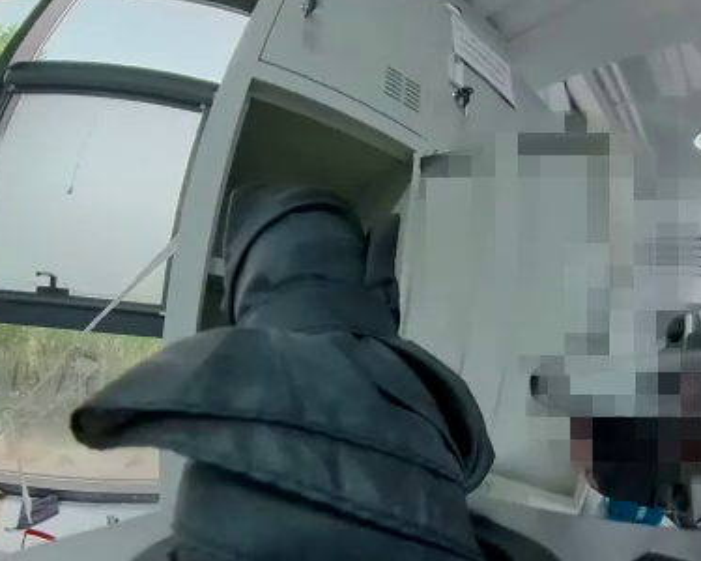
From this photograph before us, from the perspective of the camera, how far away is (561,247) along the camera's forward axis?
0.282 m

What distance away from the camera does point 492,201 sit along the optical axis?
0.332 m

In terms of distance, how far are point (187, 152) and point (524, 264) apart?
1.053 m

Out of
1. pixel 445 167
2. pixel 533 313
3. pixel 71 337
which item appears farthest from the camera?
pixel 71 337

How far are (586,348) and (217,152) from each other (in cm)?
41.8

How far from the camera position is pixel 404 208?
44.2 centimetres

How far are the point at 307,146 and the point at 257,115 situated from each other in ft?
0.316

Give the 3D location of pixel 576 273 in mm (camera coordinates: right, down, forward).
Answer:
(240, -18, 264)

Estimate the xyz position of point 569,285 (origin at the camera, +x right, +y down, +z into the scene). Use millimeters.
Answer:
(233, -6, 267)

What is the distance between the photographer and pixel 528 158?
1.088 feet

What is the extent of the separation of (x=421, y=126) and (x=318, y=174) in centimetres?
20.3

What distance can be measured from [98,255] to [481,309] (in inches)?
40.91

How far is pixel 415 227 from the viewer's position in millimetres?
393

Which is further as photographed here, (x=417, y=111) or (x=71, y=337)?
(x=71, y=337)

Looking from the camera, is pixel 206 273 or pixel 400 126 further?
pixel 400 126

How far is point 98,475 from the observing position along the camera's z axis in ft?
2.028

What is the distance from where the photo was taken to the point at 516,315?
0.967 ft

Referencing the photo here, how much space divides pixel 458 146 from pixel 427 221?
18.4cm

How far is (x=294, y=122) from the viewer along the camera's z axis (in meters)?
0.373

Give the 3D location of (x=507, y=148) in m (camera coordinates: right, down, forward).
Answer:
(0.194, -0.172, 0.332)

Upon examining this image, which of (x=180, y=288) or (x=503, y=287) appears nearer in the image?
(x=180, y=288)

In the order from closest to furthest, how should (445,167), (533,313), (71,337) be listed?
1. (533,313)
2. (445,167)
3. (71,337)

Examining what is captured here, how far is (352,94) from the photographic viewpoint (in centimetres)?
36.5
